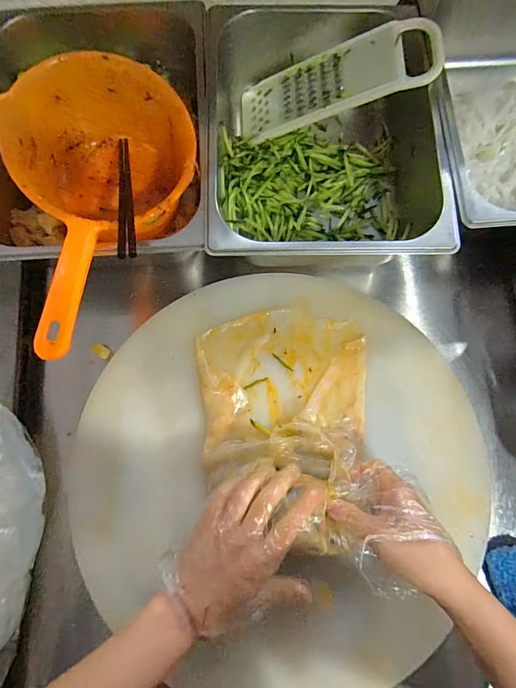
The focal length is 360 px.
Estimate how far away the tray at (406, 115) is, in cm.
45.2
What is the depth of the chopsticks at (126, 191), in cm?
39.3
